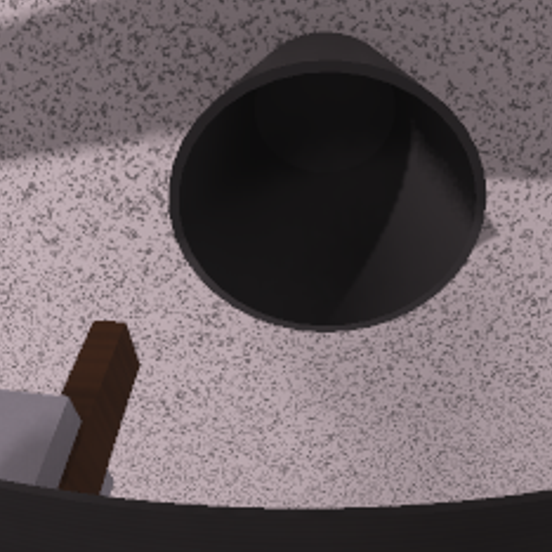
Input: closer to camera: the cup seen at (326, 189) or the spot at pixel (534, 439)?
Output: the cup seen at (326, 189)
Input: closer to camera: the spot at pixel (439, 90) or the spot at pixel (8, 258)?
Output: the spot at pixel (439, 90)
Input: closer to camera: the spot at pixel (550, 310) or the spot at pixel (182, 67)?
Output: the spot at pixel (182, 67)
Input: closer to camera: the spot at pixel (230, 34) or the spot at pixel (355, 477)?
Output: the spot at pixel (230, 34)
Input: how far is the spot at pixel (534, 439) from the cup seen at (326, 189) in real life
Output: around 25.8cm
